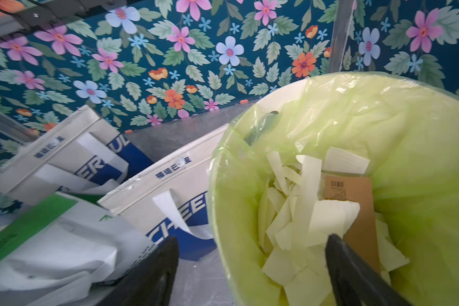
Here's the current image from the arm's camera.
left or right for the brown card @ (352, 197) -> right
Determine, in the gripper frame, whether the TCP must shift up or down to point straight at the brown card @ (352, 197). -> down
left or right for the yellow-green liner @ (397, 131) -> right
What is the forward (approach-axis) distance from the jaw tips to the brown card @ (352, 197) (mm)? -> 164 mm
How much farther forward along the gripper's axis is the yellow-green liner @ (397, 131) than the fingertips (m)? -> 0.134 m
